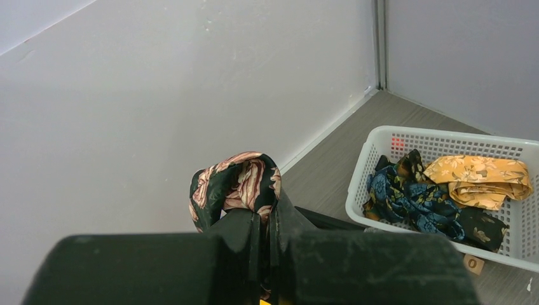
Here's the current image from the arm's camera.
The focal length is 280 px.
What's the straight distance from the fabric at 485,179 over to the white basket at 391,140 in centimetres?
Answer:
around 20.7 cm
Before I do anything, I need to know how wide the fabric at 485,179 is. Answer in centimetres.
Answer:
around 10.9 cm
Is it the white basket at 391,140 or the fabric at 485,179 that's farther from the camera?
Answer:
the white basket
